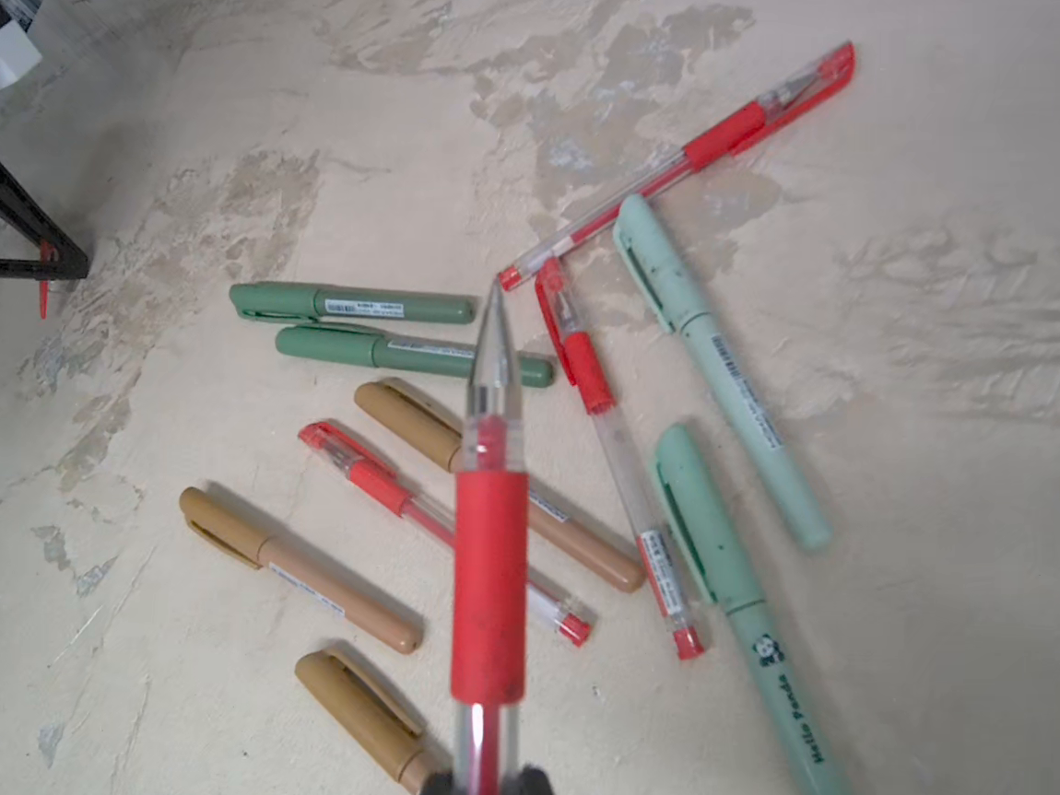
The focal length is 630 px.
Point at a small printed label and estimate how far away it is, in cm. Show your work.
Location: (760, 416)
Opposite edges: (715, 334), (777, 449)
Apparent size = sqrt((777 - 715)**2 + (449 - 334)**2) = 131 px
True size ~ 4.1 cm
Distance = focal length * true size / apparent size = 630 * 4.1 / 131 = 19.7 cm
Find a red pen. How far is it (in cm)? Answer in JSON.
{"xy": [367, 471], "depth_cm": 25.2}
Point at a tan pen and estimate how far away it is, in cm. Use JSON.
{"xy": [250, 543], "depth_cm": 26.2}
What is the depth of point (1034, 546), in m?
0.168
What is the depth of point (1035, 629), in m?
0.163
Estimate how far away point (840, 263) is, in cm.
21.2
